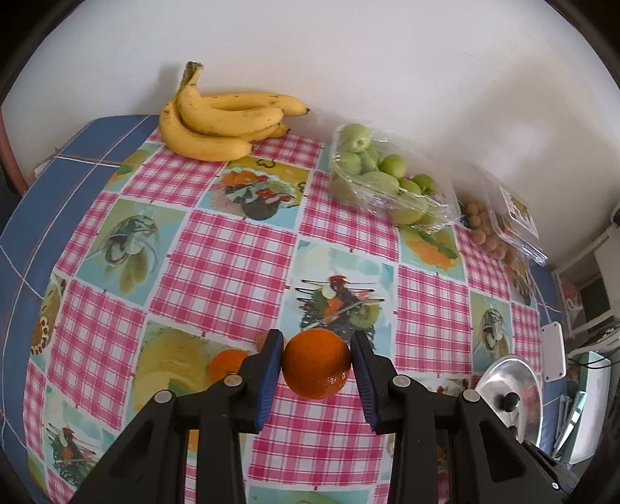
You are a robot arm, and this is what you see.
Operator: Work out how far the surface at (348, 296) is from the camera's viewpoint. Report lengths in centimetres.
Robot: 24.2cm
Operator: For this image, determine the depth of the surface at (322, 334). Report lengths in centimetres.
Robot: 10.4cm
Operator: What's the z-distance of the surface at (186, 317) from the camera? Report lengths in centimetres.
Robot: 19.3cm
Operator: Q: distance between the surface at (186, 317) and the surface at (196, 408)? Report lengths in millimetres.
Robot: 153mm
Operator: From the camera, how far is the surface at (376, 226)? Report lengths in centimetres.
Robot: 29.3cm
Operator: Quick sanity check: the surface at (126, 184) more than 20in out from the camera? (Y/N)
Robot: N
